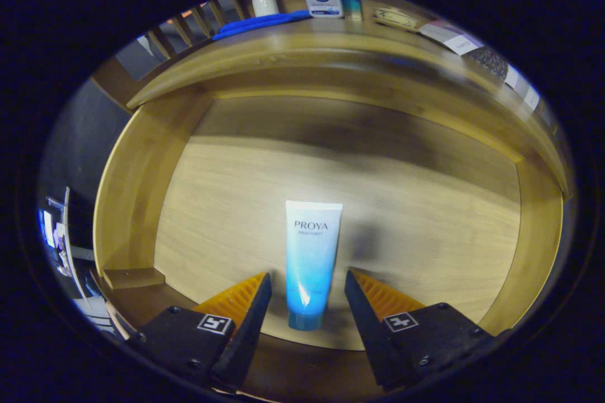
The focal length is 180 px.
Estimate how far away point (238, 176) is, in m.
0.17
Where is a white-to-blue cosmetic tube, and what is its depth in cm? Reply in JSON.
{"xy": [311, 263], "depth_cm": 13.9}
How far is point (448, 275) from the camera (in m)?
0.13
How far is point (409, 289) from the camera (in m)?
0.14
